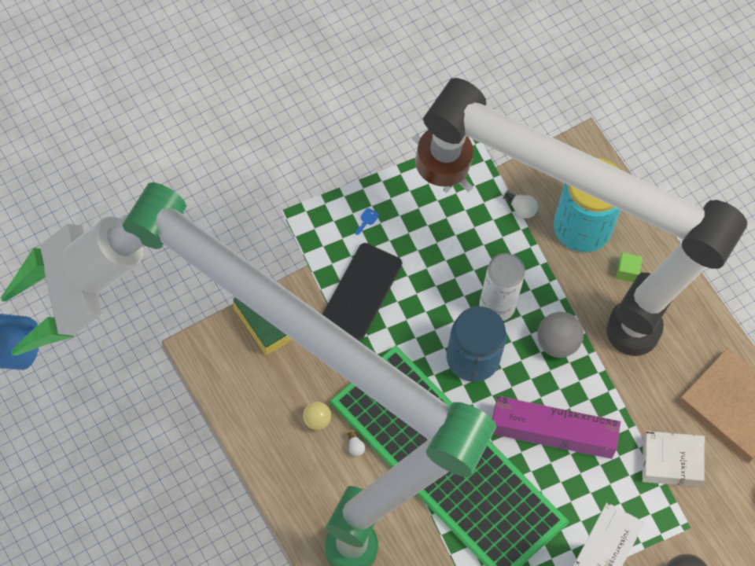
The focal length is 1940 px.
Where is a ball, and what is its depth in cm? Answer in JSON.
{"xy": [560, 334], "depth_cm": 278.3}
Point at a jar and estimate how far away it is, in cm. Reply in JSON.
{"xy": [476, 343], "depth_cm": 272.3}
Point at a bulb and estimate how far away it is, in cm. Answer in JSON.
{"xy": [355, 444], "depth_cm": 274.7}
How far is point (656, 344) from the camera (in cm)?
284.0
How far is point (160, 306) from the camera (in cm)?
355.2
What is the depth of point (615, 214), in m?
2.808
